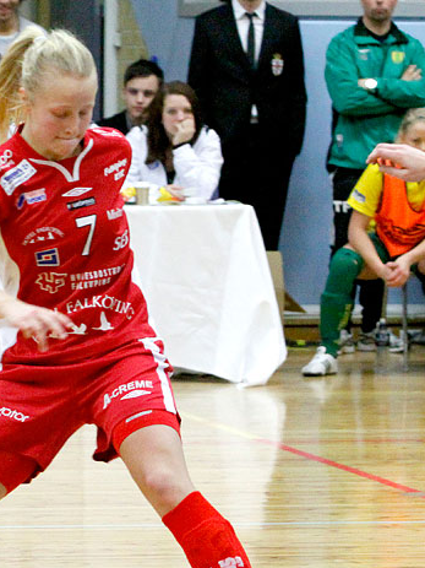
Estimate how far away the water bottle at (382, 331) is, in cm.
1958.4
